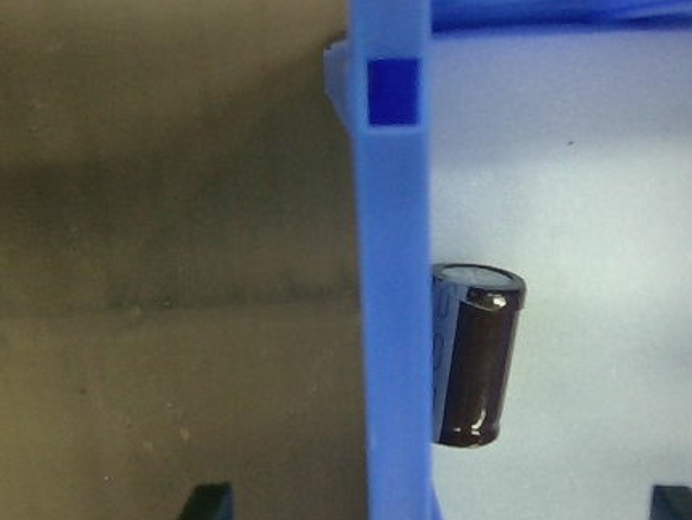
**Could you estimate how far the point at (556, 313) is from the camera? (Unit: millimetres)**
264 mm

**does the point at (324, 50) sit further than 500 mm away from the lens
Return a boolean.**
False

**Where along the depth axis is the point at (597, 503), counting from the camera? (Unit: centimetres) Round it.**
29 cm

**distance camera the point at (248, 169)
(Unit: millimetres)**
249 mm

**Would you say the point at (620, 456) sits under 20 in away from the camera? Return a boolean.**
True

